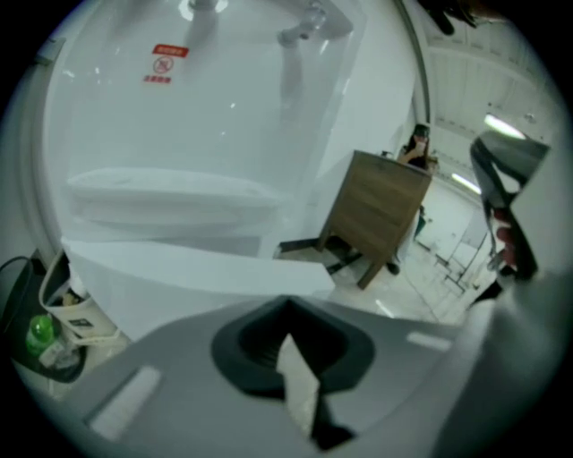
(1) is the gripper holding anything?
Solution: unclear, just a pale pointed strip at its centre
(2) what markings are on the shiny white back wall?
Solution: There's a red label with white characters, plus a red circular prohibition symbol and more red text below it.
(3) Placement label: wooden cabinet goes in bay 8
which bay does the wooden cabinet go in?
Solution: It goes in bay 8.
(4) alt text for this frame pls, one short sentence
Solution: Fisheye wrist view of a glossy white basin-like fixture in a bright room, with a wooden cabinet to the right.
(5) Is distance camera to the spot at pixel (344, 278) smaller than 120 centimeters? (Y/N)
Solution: Y.
